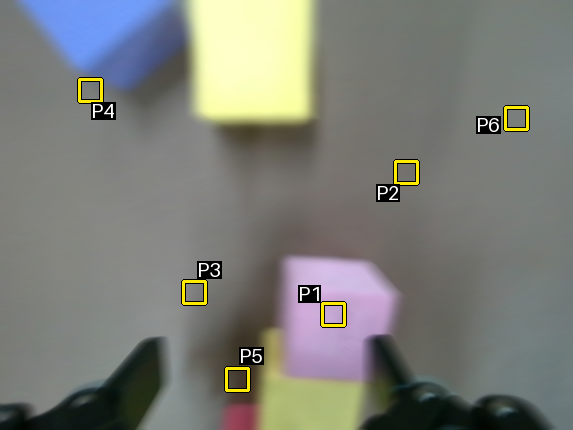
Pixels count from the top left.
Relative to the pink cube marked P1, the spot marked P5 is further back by 8.4 centimetres.
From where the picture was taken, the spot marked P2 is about 25.2 centimetres away.
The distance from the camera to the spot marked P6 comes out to 24.9 centimetres.
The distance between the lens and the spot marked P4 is 22.9 centimetres.
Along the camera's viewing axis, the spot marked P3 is 25.5 centimetres out.
